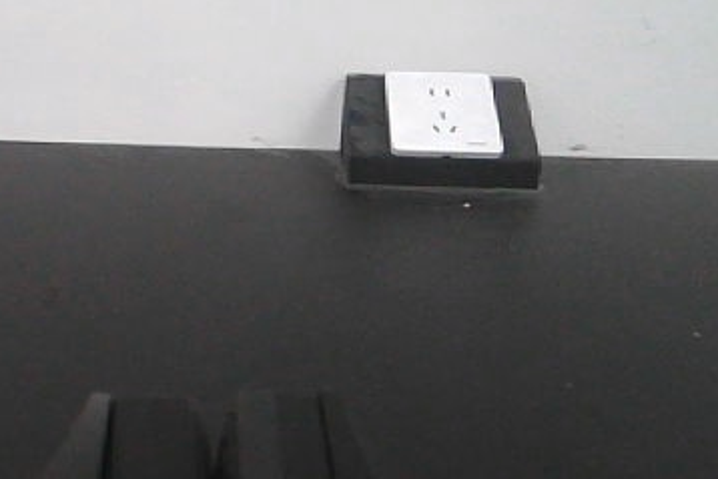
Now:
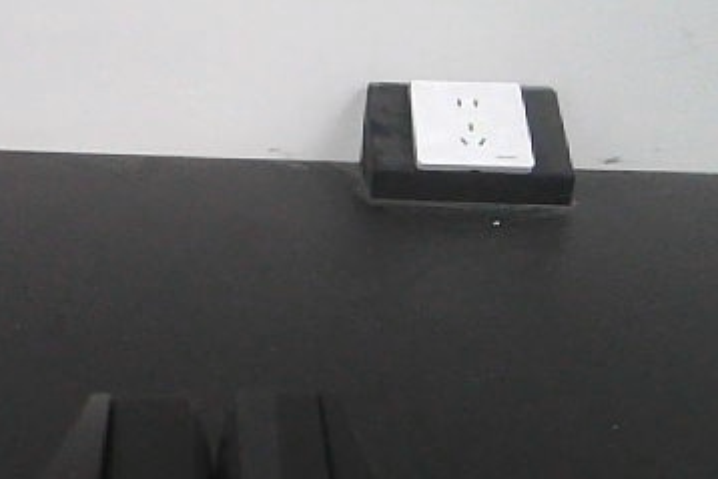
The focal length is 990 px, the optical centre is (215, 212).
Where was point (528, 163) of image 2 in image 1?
[497, 149]
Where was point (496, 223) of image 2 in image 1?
[467, 206]
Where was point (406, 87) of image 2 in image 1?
[381, 77]
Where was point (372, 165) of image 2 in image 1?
[349, 152]
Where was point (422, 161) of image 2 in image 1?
[397, 148]
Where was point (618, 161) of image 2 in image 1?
[583, 148]
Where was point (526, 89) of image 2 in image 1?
[495, 79]
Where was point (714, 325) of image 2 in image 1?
[666, 296]
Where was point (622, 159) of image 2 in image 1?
[587, 146]
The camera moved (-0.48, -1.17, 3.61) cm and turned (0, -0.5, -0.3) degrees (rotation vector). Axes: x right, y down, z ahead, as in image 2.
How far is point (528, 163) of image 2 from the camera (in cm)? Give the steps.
Same point in image 1: (497, 149)
Lens distortion: small
With the camera's turn undone = (497, 149) rotated by (0, 0.5, 0.3) degrees = (507, 150)
Disparity in x = 507 − 528 = -21 px
Pixels from centre = 507 − 215 = 292 px
Depth = (focal length × move right − pixels from centre × move ahead) / disparity = (990 × (-0.48) − 292 × 3.61) / (-21) = (-475.2 − 1054.12) / (-21) = -1529.32 / (-21) = 72.8 cm
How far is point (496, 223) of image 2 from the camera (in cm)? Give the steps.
Same point in image 1: (467, 206)
Lens distortion: small
With the camera's turn undone = (467, 206) rotated by (0, 0.5, 0.3) degrees = (476, 207)
Disparity in x = 476 − 496 = -20 px
Pixels from centre = 476 − 215 = 261 px
Depth = (focal length × move right − pixels from centre × move ahead) / disparity = (990 × (-0.48) − 261 × 3.61) / (-20) = (-475.2 − 942.21) / (-20) = -1417.41 / (-20) = 70.9 cm
